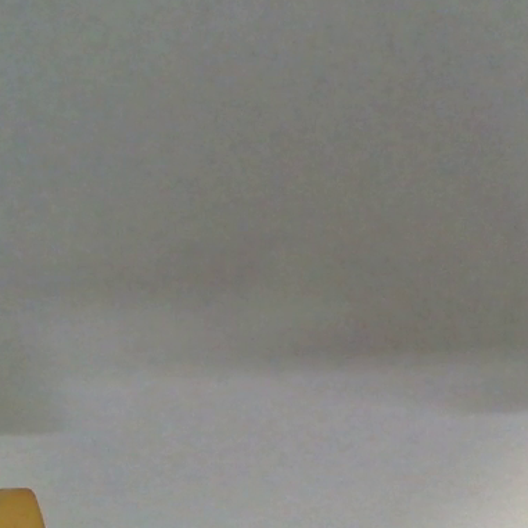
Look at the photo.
[request] How long is a straight line from the fingertips to the sheet at (x=282, y=503)? No need to be exact.
[reply] Roughly 1 in.
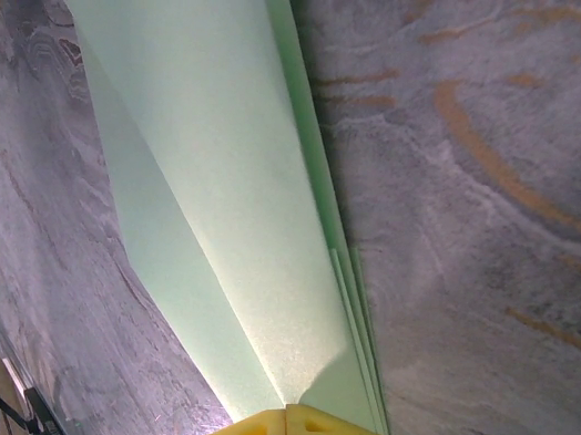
[request] How long is a straight line from the fingertips to the folded layers at (x=225, y=221)? No need to be exact.
[reply] Roughly 2 in.
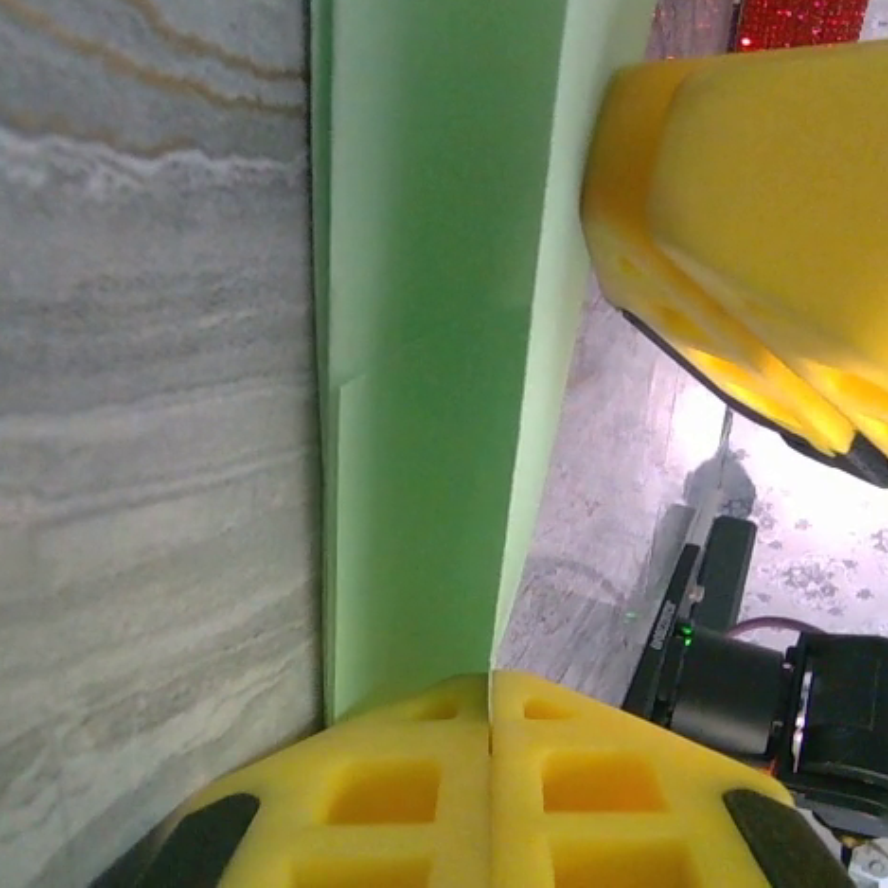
[request] How long is a straight line from the fingertips to the green paper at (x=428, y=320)? No need to be exact.
[reply] Roughly 2 in.
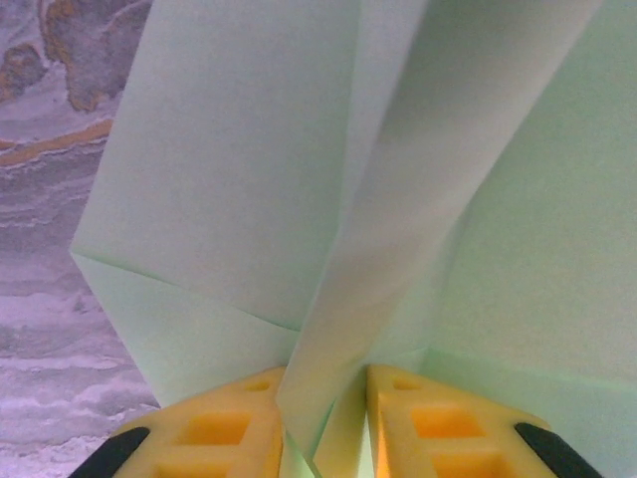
[request] How long is a straight line from the fingertips to the folded green paper at (x=248, y=179)? No need to be exact.
[reply] Roughly 2 in.
